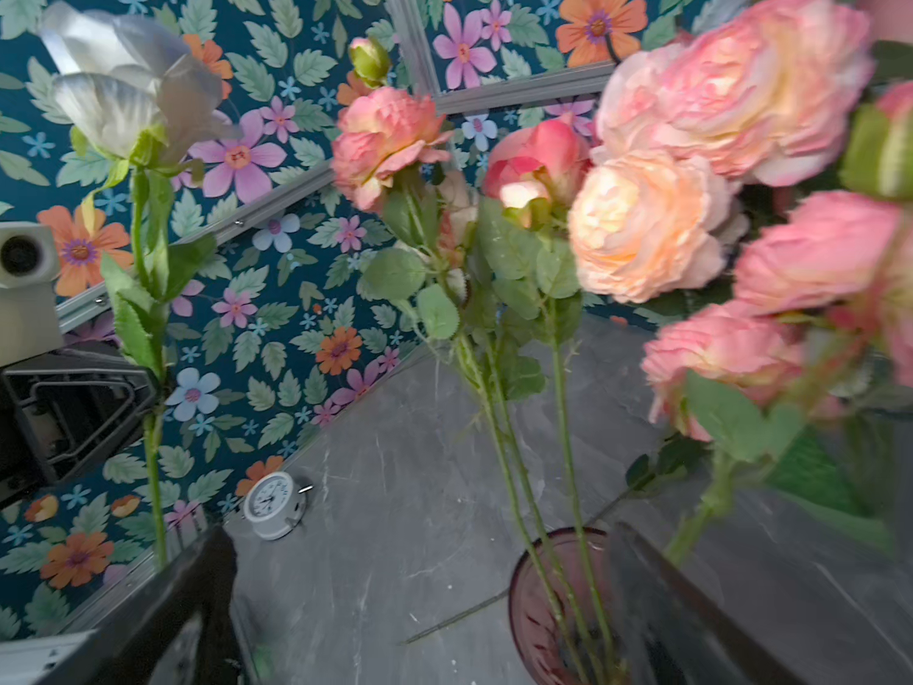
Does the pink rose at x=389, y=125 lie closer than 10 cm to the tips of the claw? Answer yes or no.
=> No.
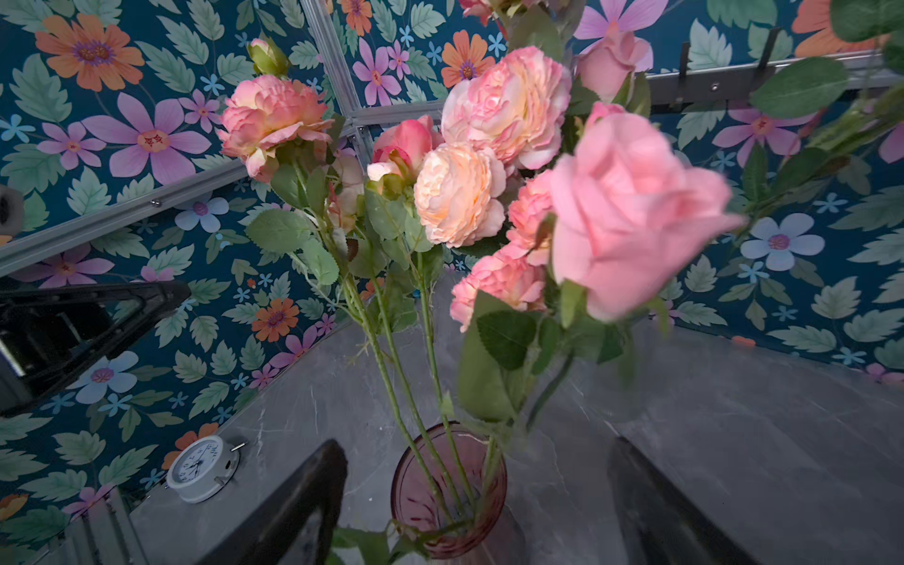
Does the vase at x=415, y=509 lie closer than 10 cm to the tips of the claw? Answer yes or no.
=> No.
